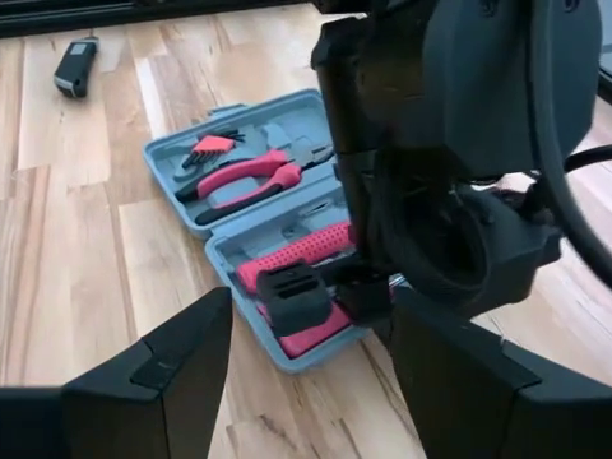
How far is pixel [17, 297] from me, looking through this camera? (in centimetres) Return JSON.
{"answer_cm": 28.9}
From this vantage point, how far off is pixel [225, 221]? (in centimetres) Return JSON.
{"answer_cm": 32.6}
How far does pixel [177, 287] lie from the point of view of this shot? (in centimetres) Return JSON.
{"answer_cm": 31.0}
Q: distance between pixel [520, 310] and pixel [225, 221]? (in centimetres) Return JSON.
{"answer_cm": 23.8}
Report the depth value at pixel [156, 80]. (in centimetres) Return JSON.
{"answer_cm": 48.1}
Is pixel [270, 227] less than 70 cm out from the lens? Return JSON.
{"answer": true}
